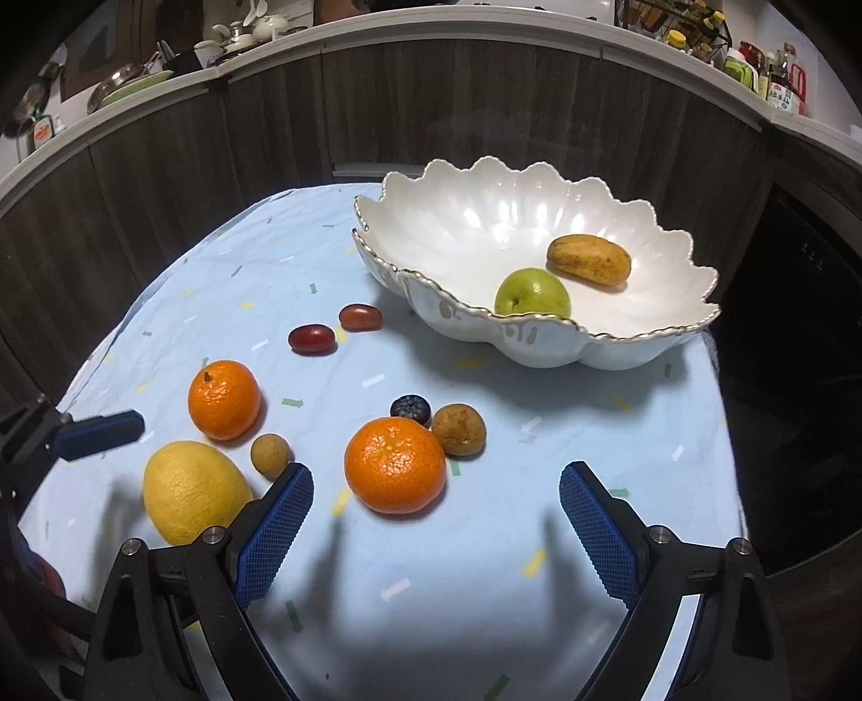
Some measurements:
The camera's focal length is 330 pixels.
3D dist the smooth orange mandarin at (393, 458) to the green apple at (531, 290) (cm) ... 12.0
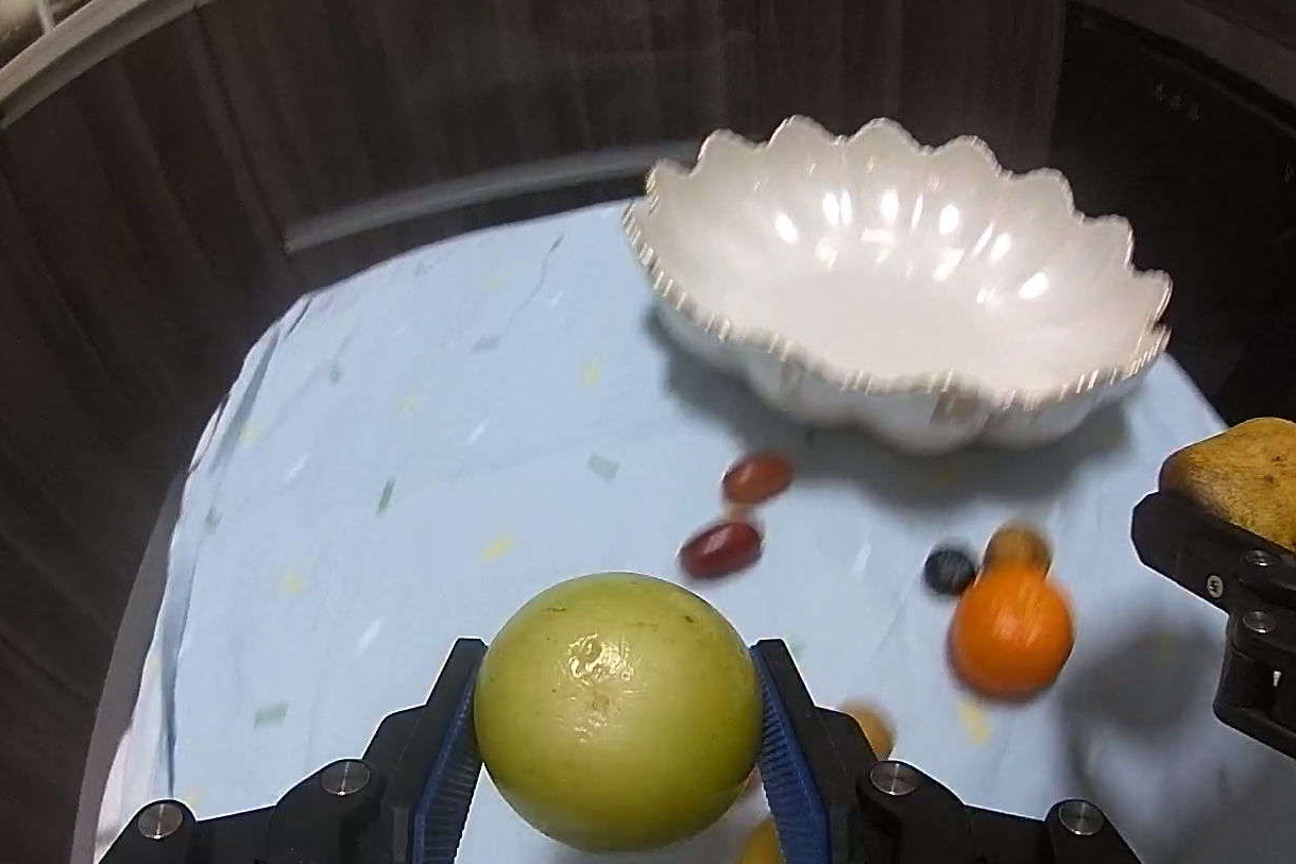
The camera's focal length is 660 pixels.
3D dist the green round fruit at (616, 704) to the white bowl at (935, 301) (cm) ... 34.0
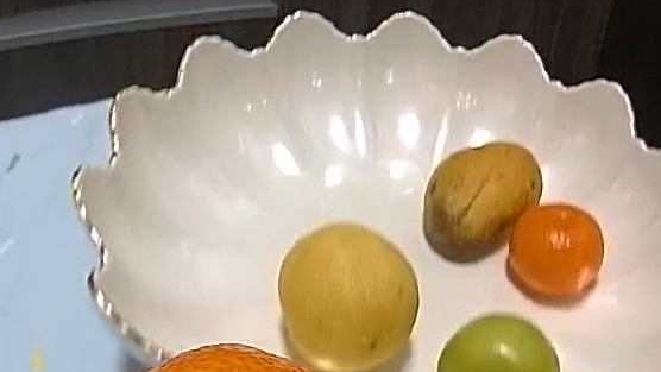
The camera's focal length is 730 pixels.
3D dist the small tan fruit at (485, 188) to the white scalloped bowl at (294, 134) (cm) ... 11.0
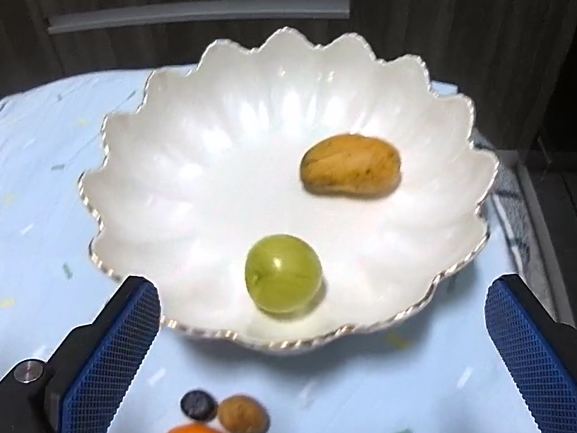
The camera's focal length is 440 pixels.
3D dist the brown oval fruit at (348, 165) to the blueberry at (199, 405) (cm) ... 19.5
